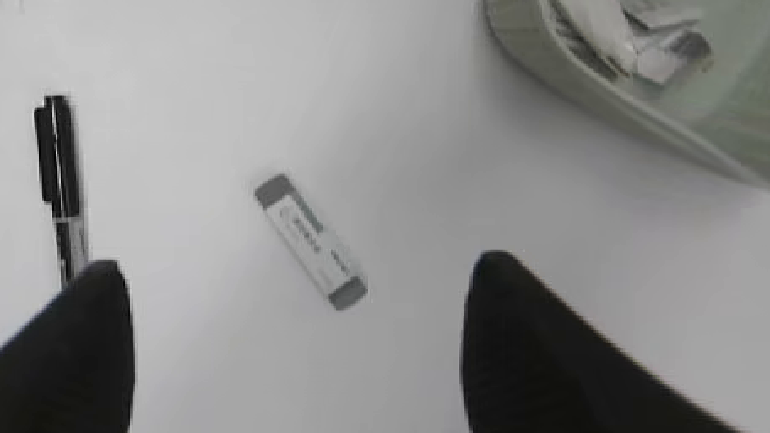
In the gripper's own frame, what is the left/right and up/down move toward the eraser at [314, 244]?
Move 7 mm right and 98 mm down.

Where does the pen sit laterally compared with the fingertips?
About 91 mm left, I think.

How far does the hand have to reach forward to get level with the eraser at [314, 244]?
The eraser at [314, 244]: 187 mm.

